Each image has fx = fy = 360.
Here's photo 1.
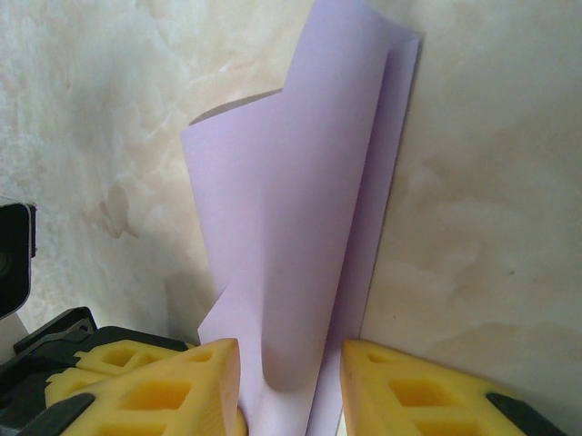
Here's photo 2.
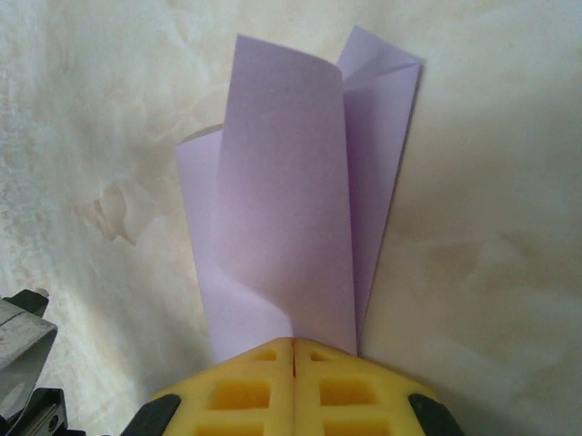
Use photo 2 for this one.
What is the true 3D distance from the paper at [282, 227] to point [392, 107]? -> 31 mm
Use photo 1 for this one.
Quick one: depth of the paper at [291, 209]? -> 86 mm
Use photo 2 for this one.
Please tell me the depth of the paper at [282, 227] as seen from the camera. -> 74 mm
